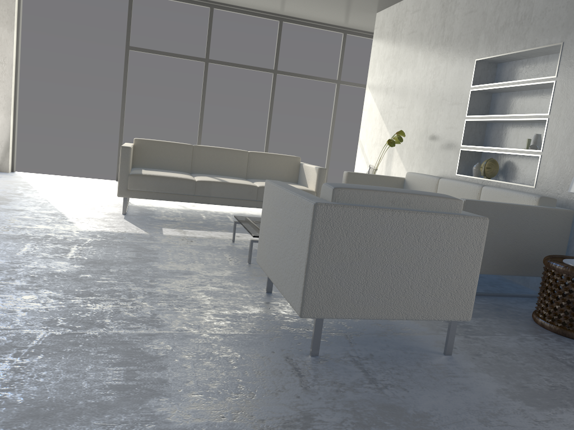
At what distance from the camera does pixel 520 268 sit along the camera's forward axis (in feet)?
10.0

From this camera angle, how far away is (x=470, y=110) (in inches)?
168

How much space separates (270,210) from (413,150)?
3085 mm

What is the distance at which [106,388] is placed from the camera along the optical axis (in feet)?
4.91

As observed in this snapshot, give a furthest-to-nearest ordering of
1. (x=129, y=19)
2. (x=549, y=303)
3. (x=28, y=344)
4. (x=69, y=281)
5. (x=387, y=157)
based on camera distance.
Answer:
(x=129, y=19) > (x=387, y=157) > (x=549, y=303) > (x=69, y=281) > (x=28, y=344)

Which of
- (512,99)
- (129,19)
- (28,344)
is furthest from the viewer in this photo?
(129,19)

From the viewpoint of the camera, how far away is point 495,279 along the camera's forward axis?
360cm

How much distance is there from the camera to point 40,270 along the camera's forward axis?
8.29 feet

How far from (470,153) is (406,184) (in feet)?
2.10

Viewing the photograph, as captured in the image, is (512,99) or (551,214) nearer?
(551,214)

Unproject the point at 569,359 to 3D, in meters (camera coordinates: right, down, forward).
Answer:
(1.25, 0.64, 2.20)

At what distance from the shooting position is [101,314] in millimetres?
2059

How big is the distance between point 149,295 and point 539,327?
78.8 inches

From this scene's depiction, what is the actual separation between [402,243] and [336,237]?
276 millimetres

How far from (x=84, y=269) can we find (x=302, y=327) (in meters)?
1.25

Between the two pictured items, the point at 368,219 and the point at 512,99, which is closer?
the point at 368,219

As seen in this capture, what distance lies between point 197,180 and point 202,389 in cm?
307

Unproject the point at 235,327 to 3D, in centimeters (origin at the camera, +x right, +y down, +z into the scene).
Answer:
(-22, 47, 209)

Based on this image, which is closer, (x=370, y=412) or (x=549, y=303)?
(x=370, y=412)

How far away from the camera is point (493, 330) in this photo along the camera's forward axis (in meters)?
2.46

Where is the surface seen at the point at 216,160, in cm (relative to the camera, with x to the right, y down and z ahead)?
(-71, -55, 504)

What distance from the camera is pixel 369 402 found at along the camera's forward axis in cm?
160

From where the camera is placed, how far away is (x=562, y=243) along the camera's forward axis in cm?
311
